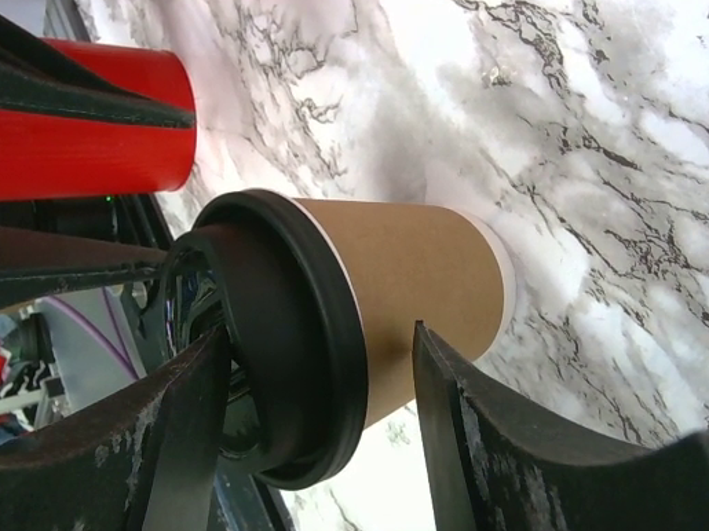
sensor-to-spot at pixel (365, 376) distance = 5.3 inches.
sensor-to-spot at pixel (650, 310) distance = 6.7 inches.
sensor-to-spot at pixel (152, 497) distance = 3.4 inches.
